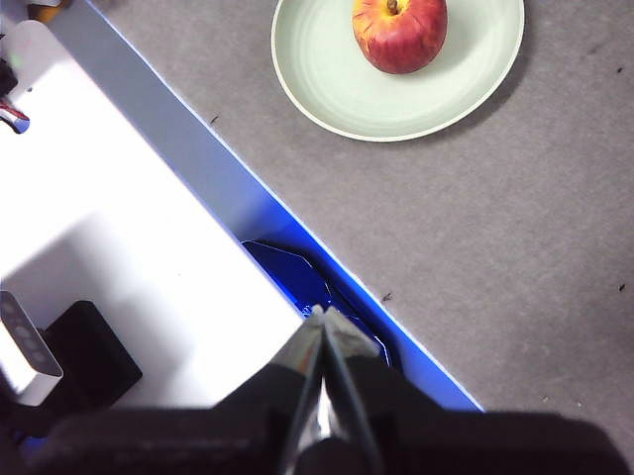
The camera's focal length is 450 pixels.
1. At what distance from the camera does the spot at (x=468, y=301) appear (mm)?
331 mm
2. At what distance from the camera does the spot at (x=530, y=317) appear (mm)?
321 mm
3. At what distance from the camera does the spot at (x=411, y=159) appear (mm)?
360 mm
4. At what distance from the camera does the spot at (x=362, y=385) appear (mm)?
88 mm
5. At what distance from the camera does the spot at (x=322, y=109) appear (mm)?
369 mm
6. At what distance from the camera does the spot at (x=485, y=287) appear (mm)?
331 mm
